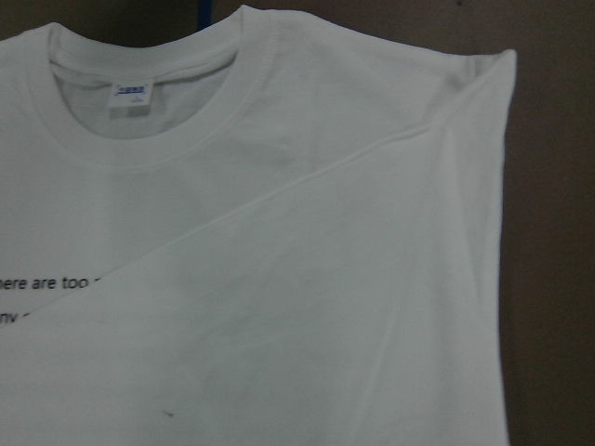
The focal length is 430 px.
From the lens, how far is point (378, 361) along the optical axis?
26.3 centimetres

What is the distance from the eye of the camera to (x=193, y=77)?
0.314 m

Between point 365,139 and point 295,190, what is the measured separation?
0.059 metres

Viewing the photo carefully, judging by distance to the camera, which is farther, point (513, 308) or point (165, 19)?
point (165, 19)

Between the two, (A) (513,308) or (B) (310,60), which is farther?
(B) (310,60)

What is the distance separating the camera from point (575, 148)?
27.7cm

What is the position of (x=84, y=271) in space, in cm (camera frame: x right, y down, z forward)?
(-14.6, 3.4, 29.3)

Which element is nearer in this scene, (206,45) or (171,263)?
(171,263)

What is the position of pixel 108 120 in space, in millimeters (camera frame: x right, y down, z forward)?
(-139, -74, 314)

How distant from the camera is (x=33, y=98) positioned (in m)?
0.323

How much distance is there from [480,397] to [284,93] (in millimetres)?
233

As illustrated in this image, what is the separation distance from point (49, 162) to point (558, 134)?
351 millimetres

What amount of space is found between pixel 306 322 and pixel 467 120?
0.560ft

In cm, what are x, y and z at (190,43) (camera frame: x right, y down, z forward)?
(-8.1, -13.3, 32.0)

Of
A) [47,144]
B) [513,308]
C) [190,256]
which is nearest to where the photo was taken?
[513,308]

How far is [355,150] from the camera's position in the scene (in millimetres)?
291

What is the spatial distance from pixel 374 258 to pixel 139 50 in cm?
23.2

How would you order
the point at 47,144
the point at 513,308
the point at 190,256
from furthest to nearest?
the point at 47,144, the point at 190,256, the point at 513,308

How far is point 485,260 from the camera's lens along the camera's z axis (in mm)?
269

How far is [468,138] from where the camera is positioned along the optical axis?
285 mm

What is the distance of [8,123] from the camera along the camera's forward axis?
1.053ft

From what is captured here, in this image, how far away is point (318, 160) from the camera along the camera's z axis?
29.2 centimetres

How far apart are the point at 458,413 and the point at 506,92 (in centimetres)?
20.8
